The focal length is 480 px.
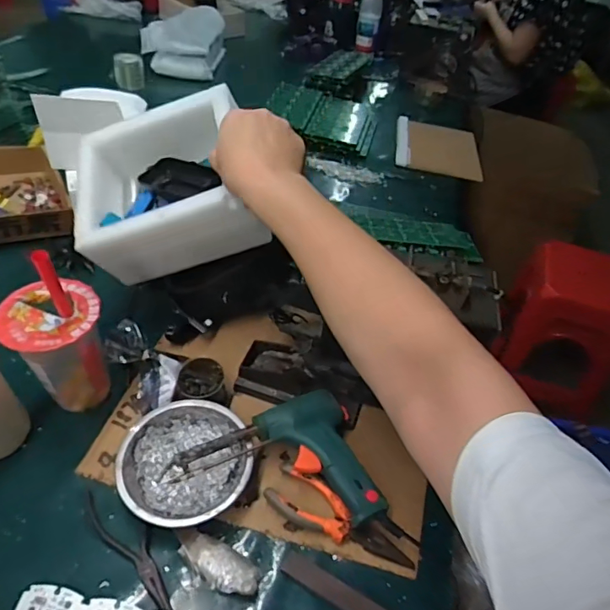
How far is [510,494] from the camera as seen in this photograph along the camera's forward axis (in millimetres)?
243

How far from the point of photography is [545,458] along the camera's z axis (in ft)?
0.82

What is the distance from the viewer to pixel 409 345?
33.0 centimetres

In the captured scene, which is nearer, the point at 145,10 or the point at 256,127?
the point at 256,127

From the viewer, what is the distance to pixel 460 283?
1.700ft

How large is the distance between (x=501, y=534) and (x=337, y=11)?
144.1 cm

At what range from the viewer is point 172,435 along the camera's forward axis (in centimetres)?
51.3

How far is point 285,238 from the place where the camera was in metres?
0.40

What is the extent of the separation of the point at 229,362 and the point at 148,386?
0.331 feet

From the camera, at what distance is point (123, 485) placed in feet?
1.48

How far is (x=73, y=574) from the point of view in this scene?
1.413 feet

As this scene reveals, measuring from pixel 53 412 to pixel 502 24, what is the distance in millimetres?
1813

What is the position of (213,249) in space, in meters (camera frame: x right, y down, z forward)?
(-0.101, -0.062, 0.539)

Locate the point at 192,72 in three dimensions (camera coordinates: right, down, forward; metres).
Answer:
(-0.272, -0.564, 1.191)

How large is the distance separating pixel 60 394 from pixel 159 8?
1447 mm

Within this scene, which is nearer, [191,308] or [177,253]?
[177,253]

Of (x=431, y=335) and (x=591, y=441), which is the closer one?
(x=431, y=335)

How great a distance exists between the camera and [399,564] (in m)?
0.45

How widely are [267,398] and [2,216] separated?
17.68 inches

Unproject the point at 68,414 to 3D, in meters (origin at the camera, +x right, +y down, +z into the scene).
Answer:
(-0.263, 0.123, 0.538)

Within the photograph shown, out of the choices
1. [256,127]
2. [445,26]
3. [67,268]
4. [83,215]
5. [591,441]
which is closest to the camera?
[256,127]

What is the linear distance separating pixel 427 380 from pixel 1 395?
1.378ft

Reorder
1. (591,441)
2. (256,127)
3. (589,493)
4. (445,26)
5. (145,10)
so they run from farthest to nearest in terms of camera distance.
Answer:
(145,10) → (445,26) → (591,441) → (256,127) → (589,493)
